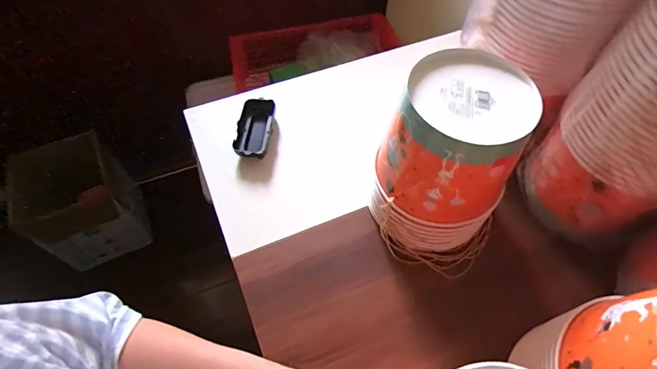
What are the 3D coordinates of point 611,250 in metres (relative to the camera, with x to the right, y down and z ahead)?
(0.371, 0.087, 0.504)

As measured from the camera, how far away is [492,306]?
56.9 centimetres

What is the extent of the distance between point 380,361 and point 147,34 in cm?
98.8

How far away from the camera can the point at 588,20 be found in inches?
15.98

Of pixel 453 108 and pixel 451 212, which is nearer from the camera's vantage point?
pixel 453 108

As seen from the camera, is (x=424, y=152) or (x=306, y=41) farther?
(x=306, y=41)

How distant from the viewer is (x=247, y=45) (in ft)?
3.580

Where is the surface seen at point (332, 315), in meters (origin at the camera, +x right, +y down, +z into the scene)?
(0.005, 0.163, 0.477)

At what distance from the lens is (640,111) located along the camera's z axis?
1.178ft

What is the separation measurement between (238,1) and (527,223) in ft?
3.111

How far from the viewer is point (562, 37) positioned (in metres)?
0.430

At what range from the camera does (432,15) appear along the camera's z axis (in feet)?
5.077

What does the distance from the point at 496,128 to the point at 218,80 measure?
100.8 centimetres

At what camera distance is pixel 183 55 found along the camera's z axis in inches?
43.71

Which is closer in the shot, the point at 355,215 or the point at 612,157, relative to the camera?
the point at 612,157

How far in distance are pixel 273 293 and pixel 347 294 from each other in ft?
0.310

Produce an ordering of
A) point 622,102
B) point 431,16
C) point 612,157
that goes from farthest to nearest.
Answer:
point 431,16 > point 612,157 > point 622,102

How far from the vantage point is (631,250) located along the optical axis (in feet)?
1.606

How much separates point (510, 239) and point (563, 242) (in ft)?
0.223

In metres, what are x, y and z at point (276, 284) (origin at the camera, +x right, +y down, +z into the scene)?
(-0.067, 0.128, 0.492)

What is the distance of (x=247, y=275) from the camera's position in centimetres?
49.3

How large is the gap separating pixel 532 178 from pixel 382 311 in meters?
0.284

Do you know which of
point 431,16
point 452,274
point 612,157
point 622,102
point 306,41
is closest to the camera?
point 622,102
